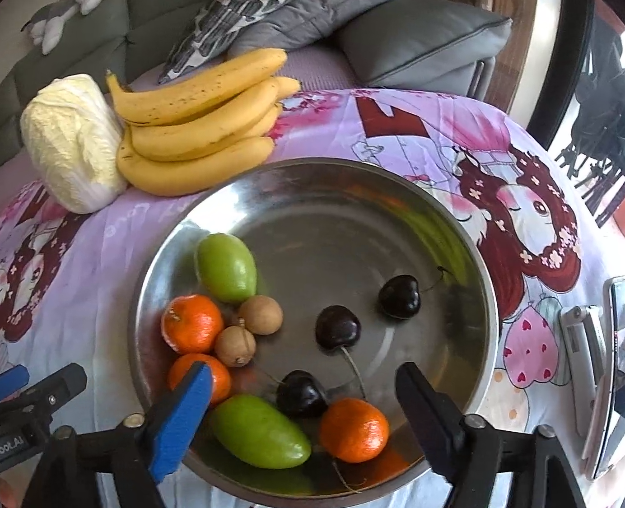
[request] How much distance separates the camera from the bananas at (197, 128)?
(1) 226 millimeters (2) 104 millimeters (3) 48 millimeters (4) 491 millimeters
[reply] (1) 226 millimeters
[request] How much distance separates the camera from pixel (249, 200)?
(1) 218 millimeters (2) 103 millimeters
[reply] (1) 218 millimeters
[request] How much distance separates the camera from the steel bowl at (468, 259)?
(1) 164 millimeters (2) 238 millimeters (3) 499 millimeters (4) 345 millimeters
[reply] (1) 164 millimeters
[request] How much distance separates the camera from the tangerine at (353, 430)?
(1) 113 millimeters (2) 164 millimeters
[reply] (1) 113 millimeters
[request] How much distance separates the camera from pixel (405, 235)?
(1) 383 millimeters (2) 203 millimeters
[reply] (2) 203 millimeters
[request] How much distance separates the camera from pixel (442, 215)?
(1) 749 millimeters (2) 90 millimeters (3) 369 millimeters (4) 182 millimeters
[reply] (4) 182 millimeters
